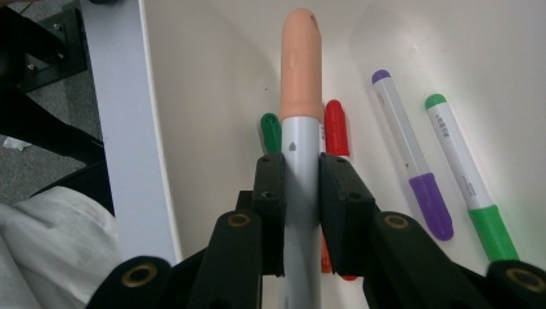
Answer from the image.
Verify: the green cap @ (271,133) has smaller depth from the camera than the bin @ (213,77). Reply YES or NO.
NO
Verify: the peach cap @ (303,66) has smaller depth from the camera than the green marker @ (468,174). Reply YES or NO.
YES
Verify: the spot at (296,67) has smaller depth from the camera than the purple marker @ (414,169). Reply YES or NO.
YES
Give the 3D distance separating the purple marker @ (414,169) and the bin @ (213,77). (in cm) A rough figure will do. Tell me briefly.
The actual distance between the purple marker @ (414,169) and the bin @ (213,77) is close to 15cm.
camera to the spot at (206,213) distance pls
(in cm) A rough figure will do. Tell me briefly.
The distance from the camera to the spot at (206,213) is 11cm.
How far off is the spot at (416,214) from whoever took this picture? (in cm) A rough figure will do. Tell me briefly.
From where the picture was taken, the spot at (416,214) is about 21cm away.
